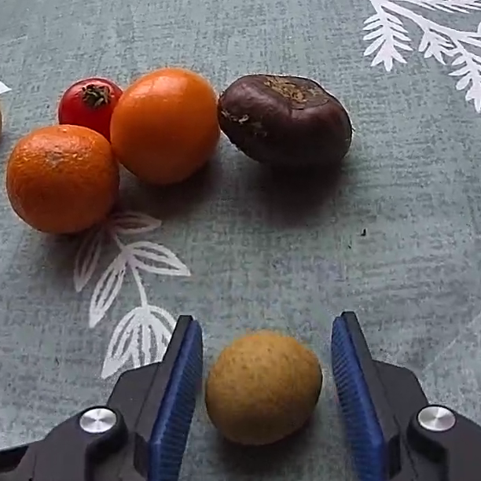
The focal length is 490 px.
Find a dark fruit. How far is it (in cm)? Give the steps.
Location: (281, 120)
Edge pixels: (218, 116), (351, 127)
Apparent size = √((351 − 218)² + (127 − 116)²) = 133 px
True size ≈ 4.2 cm
Depth = focal length × true size ÷ apparent size = 490 × 4.2 ÷ 133 = 15.5 cm
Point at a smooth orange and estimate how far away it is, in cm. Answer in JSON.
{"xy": [163, 124], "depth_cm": 15.0}
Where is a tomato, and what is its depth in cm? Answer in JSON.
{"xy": [89, 103], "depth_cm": 16.6}
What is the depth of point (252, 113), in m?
0.142
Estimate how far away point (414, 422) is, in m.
0.073
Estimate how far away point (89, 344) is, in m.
0.134
